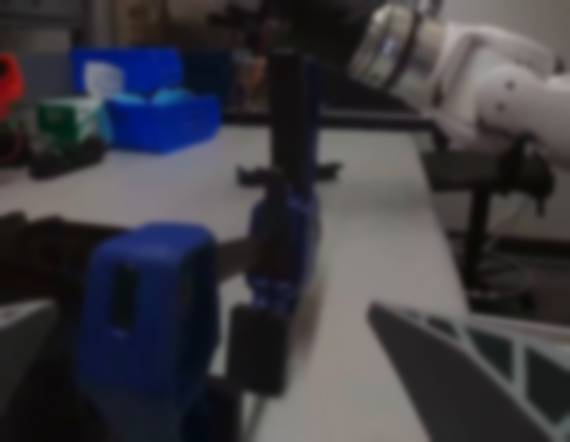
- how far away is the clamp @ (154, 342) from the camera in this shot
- 0.093 metres
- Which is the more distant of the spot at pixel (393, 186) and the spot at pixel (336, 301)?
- the spot at pixel (393, 186)
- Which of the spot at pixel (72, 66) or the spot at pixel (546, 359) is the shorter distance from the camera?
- the spot at pixel (546, 359)
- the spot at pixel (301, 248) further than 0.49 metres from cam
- no
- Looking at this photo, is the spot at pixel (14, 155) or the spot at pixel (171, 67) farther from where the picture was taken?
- the spot at pixel (171, 67)
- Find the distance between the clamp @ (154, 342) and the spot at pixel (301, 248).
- 0.143 metres
